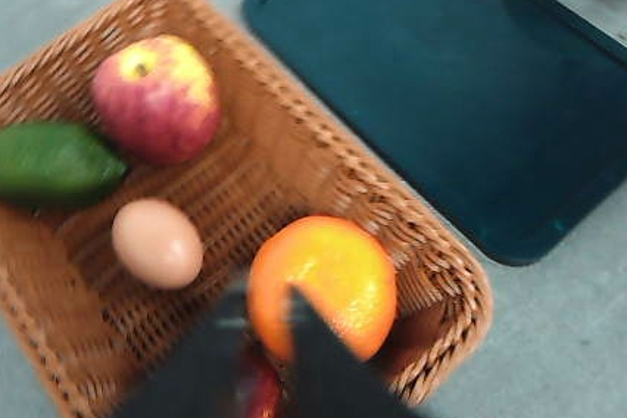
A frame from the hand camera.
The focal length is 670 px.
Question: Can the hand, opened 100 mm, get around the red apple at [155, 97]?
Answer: Yes.

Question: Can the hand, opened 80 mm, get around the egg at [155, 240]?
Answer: Yes.

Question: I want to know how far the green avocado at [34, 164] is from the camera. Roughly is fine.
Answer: 383 mm.

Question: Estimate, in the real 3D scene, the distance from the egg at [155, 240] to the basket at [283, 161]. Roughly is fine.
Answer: 92 mm.

